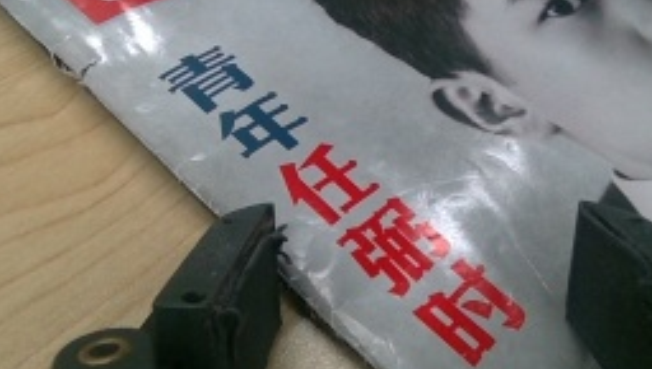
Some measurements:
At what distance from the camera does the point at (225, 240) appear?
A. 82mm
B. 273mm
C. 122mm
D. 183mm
A
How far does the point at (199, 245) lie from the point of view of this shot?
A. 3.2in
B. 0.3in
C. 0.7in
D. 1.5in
A
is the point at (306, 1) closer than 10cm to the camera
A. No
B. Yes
A
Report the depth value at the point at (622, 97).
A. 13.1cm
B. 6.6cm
A
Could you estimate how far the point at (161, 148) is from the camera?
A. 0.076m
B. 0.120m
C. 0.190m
B
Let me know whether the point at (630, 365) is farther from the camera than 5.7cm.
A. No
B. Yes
B
